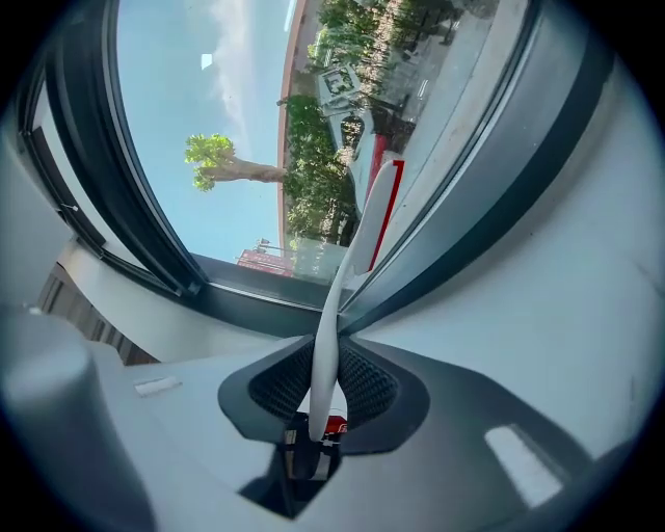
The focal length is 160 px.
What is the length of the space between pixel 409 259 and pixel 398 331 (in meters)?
0.160

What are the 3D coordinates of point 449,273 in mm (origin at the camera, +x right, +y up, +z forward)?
(160, -13, 182)

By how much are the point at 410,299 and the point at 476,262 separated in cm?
12.7

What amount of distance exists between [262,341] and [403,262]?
1.860 feet

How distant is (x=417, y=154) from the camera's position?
0.159 meters

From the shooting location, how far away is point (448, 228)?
15.1cm

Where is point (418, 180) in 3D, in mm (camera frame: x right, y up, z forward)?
(120, 114, 183)

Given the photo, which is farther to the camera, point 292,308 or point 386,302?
point 292,308

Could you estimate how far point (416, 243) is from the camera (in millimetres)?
208

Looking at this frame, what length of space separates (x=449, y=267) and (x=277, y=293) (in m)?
0.553

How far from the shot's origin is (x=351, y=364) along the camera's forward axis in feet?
0.280

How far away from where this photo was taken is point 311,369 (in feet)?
0.319

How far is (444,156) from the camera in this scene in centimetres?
14.6

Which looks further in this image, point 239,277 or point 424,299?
point 239,277

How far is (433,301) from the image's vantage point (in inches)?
8.43

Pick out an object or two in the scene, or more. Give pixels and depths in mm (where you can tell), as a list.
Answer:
- blade (379, 208)
- white handle (329, 333): 105 mm

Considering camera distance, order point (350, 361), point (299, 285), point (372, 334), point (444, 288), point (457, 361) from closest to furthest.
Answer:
point (350, 361) < point (457, 361) < point (444, 288) < point (372, 334) < point (299, 285)

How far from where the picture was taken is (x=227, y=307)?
0.541 m
